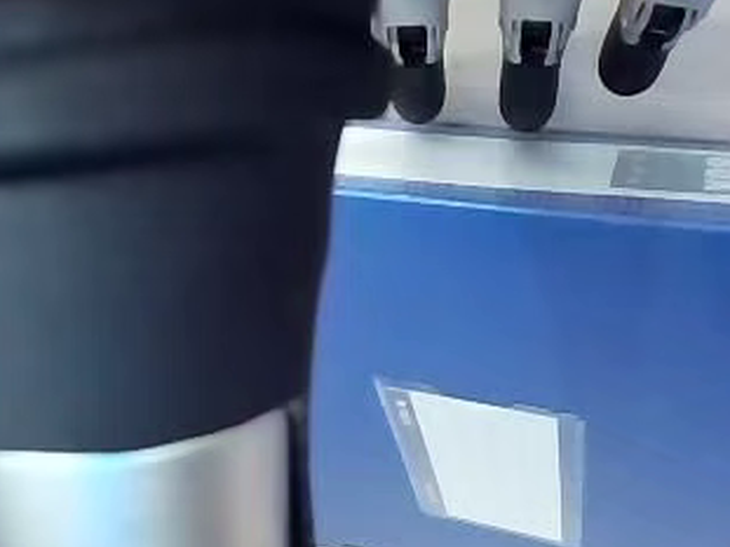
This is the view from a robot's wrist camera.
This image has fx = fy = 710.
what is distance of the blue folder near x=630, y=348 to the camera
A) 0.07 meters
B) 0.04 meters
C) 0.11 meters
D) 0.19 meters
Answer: D
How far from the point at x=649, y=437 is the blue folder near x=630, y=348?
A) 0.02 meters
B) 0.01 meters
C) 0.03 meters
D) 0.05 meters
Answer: D
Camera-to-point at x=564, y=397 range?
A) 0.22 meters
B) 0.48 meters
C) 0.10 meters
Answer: A
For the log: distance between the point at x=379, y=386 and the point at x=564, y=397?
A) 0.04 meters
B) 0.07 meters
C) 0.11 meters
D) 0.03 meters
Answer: B
